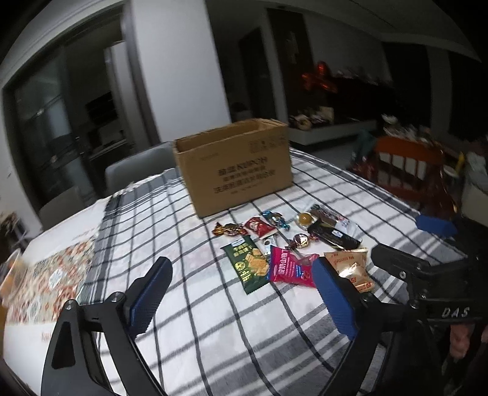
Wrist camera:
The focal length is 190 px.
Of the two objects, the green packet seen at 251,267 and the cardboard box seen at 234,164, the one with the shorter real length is the green packet.
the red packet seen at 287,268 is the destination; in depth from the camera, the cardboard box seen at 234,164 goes closer
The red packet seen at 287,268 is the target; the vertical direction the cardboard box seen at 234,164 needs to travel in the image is down.
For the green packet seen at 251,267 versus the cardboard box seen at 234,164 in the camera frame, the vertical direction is down.
